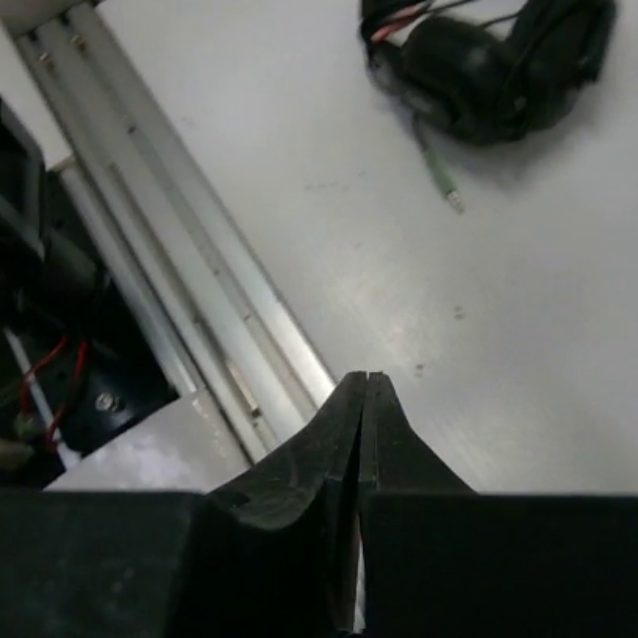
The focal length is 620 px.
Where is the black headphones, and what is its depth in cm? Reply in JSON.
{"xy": [482, 88], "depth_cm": 34.6}
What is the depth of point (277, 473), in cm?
8.6
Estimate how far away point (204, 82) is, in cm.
45.4
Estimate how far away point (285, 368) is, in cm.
36.8
